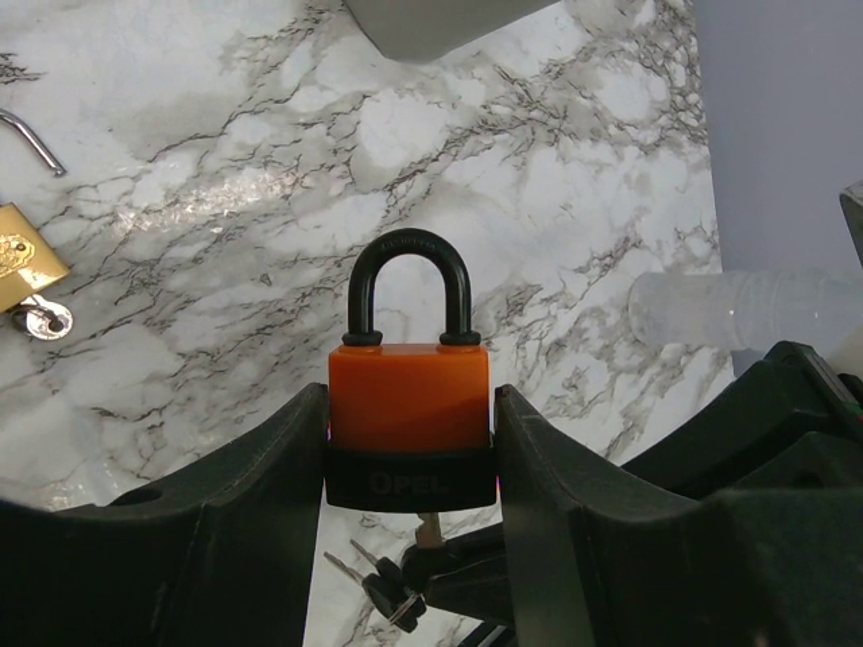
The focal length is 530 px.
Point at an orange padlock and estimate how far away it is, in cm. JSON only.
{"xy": [411, 450], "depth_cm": 13.4}
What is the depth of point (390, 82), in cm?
30.1
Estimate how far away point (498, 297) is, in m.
0.364
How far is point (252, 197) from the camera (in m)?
0.256
